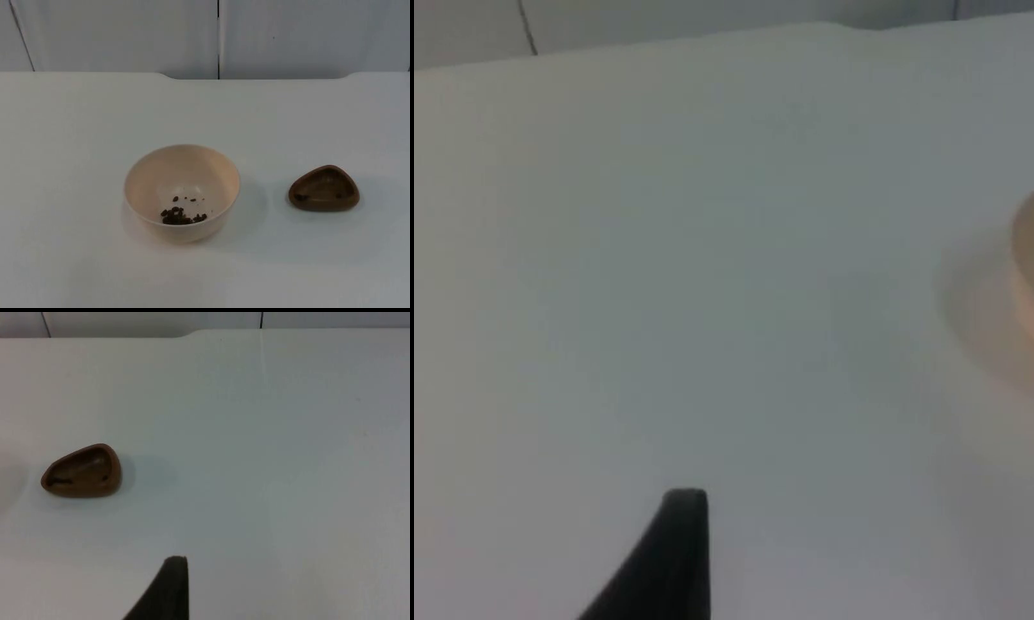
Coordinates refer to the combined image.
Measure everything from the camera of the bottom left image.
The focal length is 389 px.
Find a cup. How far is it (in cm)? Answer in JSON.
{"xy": [81, 472], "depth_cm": 49.6}
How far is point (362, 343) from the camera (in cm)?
68.6
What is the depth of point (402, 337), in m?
0.697
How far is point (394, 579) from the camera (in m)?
0.403
